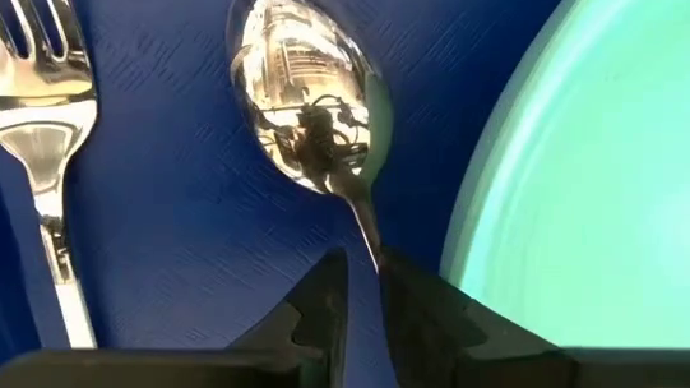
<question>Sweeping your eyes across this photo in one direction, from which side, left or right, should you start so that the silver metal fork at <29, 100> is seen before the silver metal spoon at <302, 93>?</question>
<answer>left</answer>
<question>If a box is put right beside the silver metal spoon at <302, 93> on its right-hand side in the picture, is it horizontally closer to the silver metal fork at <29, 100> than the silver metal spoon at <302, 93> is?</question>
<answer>no</answer>
